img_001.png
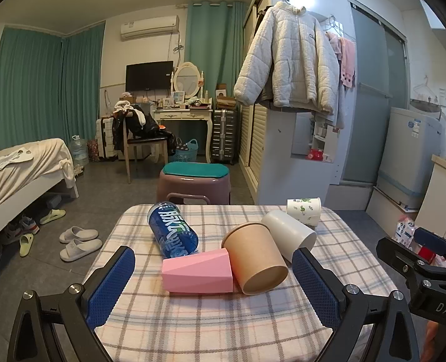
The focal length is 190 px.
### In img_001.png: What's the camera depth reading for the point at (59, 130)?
Roughly 2.49 m

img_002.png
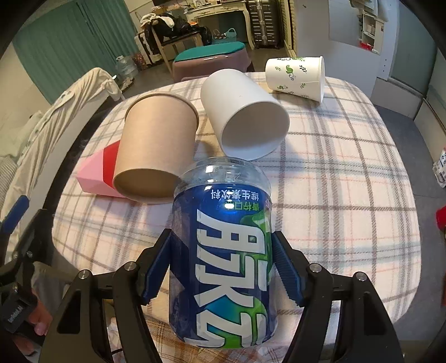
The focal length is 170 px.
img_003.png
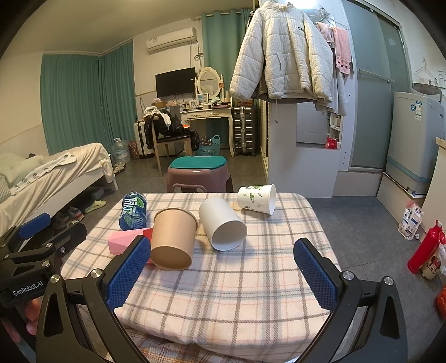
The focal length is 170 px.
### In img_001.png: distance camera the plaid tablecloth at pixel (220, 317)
Roughly 0.22 m

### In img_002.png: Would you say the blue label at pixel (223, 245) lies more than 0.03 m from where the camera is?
Yes

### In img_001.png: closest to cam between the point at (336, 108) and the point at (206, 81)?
The point at (336, 108)

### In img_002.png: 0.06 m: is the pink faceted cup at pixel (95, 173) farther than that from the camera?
Yes

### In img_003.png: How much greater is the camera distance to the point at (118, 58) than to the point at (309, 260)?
Roughly 2.22 m

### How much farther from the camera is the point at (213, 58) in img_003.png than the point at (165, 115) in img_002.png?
2.04 m

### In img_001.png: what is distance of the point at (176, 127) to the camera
Roughly 2.56 m

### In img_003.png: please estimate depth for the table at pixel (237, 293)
Roughly 0.23 m

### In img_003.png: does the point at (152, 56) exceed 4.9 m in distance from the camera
No

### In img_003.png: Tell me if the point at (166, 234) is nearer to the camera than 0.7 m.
Yes

